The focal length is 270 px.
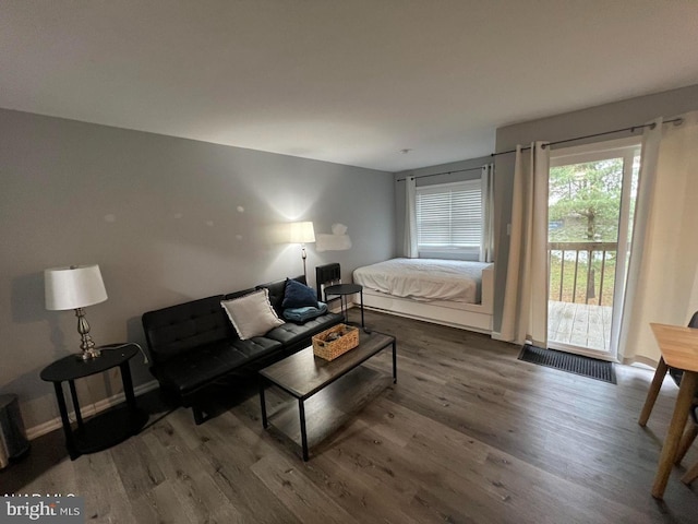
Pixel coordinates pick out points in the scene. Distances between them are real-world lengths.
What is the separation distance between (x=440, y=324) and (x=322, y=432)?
242cm

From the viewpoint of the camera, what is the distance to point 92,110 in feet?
6.43

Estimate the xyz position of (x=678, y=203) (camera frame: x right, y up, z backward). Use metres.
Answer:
(2.65, 0.47, -2.18)

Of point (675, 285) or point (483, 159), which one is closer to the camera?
point (675, 285)

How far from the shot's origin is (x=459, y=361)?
280 centimetres

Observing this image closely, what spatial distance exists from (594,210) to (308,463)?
3.31m

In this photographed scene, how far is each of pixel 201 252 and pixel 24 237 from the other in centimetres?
119

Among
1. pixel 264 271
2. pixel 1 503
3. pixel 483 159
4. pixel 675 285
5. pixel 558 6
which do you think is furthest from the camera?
pixel 483 159

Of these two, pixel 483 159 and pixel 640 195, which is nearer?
pixel 640 195

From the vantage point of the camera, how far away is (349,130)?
2.74 m

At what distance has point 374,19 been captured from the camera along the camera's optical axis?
1234 millimetres

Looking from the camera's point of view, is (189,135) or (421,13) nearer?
(421,13)

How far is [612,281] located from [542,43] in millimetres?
2326

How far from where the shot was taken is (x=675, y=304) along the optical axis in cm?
226

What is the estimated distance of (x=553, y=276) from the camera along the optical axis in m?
2.99

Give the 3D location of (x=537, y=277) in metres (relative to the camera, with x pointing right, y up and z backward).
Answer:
(1.96, -0.16, -2.83)

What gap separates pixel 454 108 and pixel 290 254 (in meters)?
2.50

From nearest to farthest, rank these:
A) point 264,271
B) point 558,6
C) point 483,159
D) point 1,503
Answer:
point 558,6 → point 1,503 → point 264,271 → point 483,159

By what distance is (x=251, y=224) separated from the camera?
3.25 m

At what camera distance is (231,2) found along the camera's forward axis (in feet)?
3.60

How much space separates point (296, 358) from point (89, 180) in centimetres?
217

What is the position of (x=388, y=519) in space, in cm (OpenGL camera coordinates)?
(20, -128, -135)

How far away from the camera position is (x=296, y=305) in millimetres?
3240
